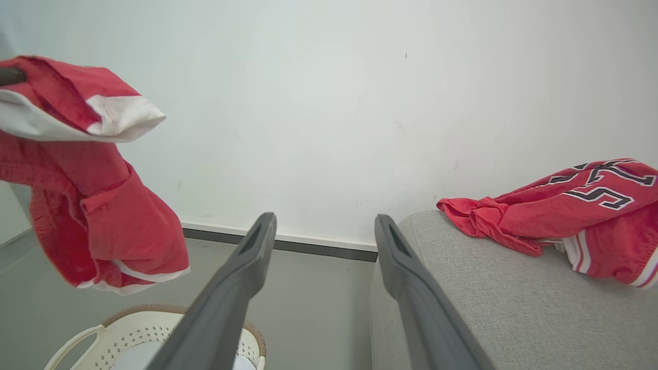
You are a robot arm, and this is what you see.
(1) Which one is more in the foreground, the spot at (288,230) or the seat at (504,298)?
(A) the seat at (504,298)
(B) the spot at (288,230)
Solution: A
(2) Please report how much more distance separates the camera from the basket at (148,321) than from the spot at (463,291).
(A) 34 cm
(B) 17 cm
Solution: B
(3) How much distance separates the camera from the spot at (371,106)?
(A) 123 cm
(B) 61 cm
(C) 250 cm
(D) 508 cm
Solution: B
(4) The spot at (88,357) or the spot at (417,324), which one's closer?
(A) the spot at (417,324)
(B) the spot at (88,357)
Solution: A
